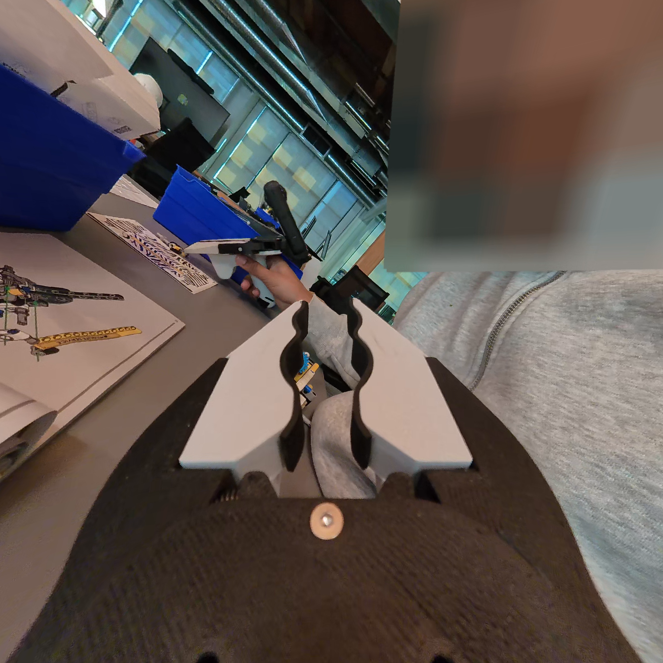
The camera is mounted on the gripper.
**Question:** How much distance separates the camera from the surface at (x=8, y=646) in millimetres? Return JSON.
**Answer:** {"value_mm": 75}

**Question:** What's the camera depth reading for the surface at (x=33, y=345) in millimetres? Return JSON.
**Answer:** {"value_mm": 146}

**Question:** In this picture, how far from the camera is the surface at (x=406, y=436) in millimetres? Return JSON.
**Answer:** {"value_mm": 70}

